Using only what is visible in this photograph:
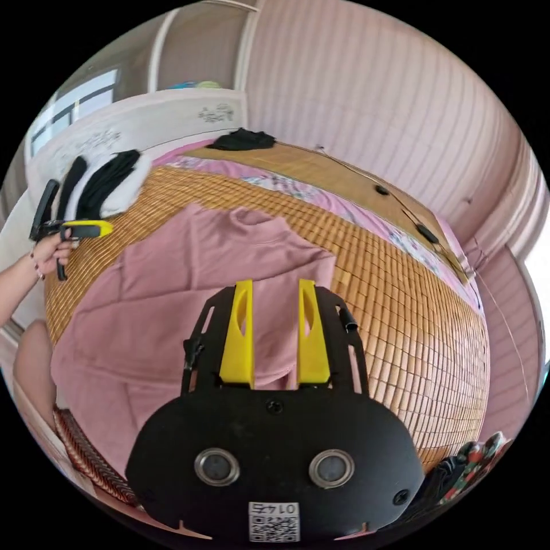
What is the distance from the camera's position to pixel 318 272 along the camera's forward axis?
332 millimetres

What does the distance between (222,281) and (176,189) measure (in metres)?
0.482

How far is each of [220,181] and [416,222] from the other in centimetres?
98.4

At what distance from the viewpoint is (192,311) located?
25.4 cm

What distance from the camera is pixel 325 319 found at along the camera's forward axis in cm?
8.3

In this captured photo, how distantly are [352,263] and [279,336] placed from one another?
0.261 metres

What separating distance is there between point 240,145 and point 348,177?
77.0cm

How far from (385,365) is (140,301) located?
48.3 cm

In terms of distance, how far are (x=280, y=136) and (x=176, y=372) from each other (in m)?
1.742

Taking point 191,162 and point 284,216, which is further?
point 191,162

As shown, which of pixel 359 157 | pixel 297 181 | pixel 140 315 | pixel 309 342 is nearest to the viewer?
pixel 309 342

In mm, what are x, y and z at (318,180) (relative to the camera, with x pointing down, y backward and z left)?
(-479, -681, -204)

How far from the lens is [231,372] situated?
2.34 inches

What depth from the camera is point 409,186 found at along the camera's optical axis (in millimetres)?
924

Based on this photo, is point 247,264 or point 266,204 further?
point 266,204

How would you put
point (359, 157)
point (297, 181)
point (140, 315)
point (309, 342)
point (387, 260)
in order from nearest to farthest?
point (309, 342) < point (140, 315) < point (387, 260) < point (297, 181) < point (359, 157)

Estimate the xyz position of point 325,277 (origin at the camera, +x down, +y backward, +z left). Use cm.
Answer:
(-0.5, -32.9, -10.1)

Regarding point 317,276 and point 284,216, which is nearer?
point 317,276

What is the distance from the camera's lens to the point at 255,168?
677mm

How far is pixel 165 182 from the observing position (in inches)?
20.64

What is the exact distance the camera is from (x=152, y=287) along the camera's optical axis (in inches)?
10.40

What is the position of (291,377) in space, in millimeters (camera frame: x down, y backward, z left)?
(144, -212, -22)

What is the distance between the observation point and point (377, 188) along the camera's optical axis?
2.551 feet
